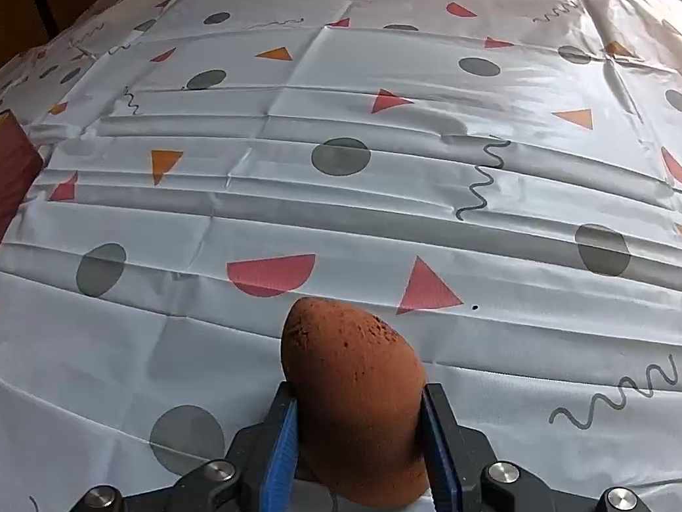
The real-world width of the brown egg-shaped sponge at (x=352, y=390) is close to 1.3 in.
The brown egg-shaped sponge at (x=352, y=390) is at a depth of 4.0 in.
